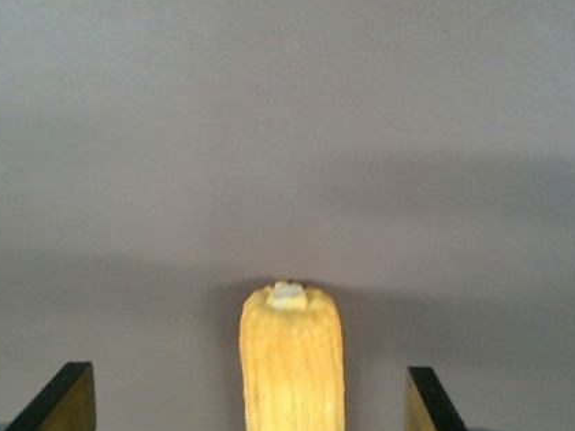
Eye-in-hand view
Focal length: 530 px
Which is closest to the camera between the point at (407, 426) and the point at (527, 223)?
The point at (407, 426), I think.
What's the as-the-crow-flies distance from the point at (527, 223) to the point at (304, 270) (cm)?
About 11.7 cm.
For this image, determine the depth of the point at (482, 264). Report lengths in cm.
Its depth is about 27.6 cm.
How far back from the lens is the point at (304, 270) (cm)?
Roughly 28.1 cm.
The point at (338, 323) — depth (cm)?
The camera is 25.9 cm from the point at (338, 323).
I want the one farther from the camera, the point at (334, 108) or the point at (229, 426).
It would be the point at (229, 426).
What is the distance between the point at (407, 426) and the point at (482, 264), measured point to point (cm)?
My estimate is 14.9 cm.
